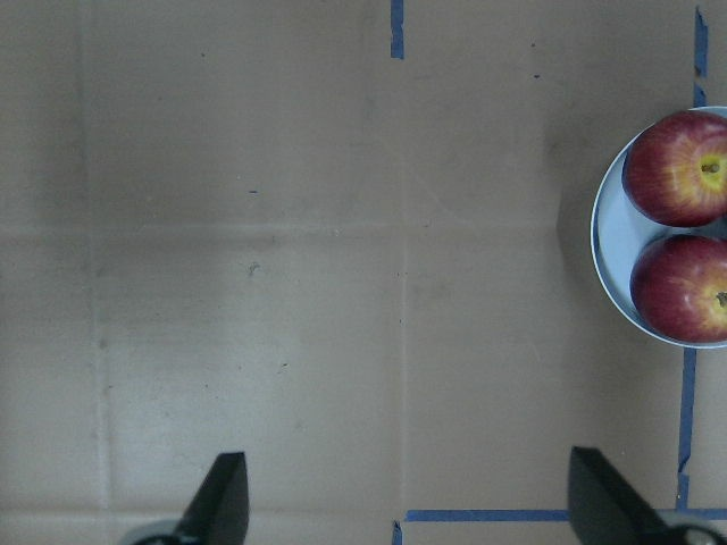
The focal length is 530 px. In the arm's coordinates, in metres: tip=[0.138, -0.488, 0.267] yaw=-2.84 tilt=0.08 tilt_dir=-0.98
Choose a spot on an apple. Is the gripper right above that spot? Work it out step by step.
Apple: at (675, 169)
Going straight down, the gripper lands at: (389, 338)
Gap right in the image ≈ 0.187 m
Gap up in the image ≈ 0.119 m
Image right, in the arm's axes = (cos(yaw), sin(yaw)) = (cos(-2.84), sin(-2.84)) = (-0.955, -0.297)
Image up, in the arm's axes = (-sin(yaw), cos(yaw)) = (0.297, -0.955)
Move = gap right * image right + gap up * image up = 0.187 * (-0.955, -0.297) + 0.119 * (0.297, -0.955) = (-0.143, -0.169) m
Goal = tip + move = (0.138, -0.488) + (-0.143, -0.169) = (-0.005, -0.657) m
Distance to move = sqrt((-0.143)^2 + (-0.169)^2) = 0.221 m
Lined up (within 0.02 m)? 0.221 >= 0.02, so no
